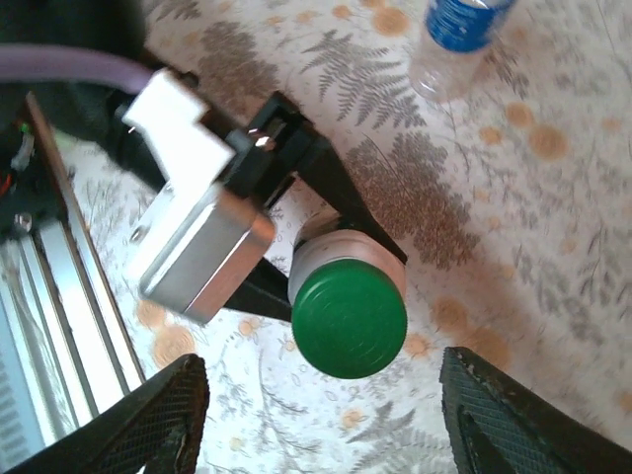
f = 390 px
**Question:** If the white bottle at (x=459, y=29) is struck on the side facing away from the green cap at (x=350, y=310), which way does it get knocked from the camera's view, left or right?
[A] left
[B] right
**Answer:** A

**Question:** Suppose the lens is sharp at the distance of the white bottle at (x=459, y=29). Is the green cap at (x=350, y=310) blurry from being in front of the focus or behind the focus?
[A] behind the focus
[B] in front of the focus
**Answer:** B

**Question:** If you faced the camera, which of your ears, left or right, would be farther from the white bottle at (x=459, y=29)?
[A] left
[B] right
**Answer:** B

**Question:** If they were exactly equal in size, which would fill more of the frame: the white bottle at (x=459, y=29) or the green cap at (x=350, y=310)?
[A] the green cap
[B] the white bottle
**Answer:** A

